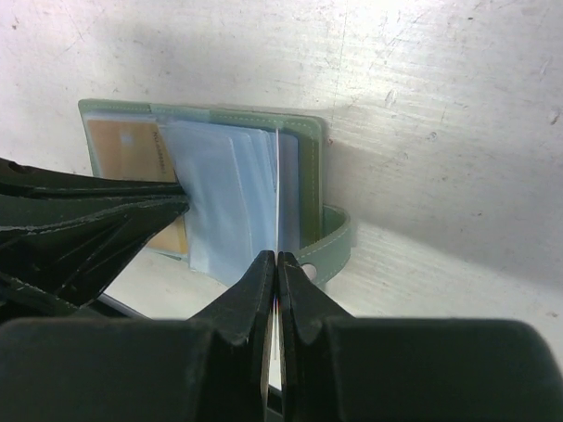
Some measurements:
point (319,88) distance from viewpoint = 15.1 cm.
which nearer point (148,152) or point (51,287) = Point (51,287).
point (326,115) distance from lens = 15.5 cm.
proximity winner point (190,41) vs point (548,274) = Point (548,274).
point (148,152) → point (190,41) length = 6.7 cm.
